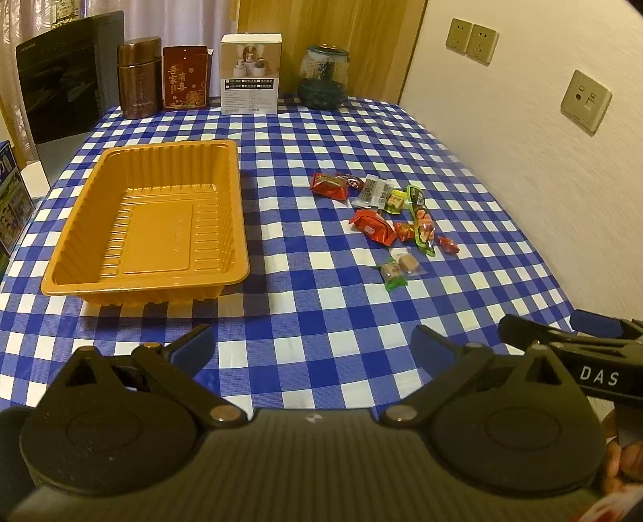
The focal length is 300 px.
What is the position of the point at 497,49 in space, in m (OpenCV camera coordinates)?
(0.383, -0.451, 0.440)

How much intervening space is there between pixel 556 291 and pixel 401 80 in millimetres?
738

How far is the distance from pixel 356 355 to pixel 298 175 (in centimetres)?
31.6

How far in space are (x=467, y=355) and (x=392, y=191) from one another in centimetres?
41.2

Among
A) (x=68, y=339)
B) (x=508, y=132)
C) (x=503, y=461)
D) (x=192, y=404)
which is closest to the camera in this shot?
(x=503, y=461)

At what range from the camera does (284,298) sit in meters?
0.32

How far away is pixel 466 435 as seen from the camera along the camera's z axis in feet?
0.16

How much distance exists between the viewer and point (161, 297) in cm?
27.7

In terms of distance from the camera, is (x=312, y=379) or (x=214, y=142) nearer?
(x=312, y=379)

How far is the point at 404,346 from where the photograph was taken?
303mm

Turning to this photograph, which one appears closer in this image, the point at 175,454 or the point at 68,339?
the point at 175,454

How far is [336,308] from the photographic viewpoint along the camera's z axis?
1.064ft

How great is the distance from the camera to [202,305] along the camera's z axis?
0.974 feet

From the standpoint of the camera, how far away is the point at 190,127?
1.814 ft

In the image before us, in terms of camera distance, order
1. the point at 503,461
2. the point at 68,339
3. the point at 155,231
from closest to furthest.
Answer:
1. the point at 503,461
2. the point at 68,339
3. the point at 155,231

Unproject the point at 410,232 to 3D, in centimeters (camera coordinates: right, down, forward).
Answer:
(12.5, -4.0, 40.7)

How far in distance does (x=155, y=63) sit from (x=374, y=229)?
617mm

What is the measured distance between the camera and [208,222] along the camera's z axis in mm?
382

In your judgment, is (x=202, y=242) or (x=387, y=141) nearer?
(x=202, y=242)

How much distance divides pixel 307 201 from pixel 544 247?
444mm

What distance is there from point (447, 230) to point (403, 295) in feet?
0.56

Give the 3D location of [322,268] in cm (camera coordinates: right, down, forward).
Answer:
(0.1, 0.9, 35.8)

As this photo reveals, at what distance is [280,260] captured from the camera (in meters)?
0.36
